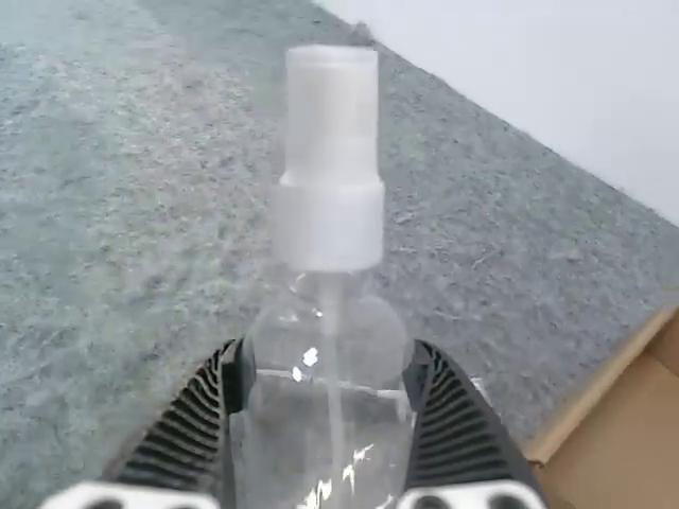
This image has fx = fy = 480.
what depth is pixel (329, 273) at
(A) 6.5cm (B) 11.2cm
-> (B)
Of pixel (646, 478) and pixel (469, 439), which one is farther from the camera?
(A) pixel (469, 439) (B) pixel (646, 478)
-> (B)
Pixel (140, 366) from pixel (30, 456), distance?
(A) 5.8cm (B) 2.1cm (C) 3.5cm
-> (A)
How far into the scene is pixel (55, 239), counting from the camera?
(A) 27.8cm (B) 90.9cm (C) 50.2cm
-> (A)
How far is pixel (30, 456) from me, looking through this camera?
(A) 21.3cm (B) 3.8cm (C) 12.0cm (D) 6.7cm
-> (A)
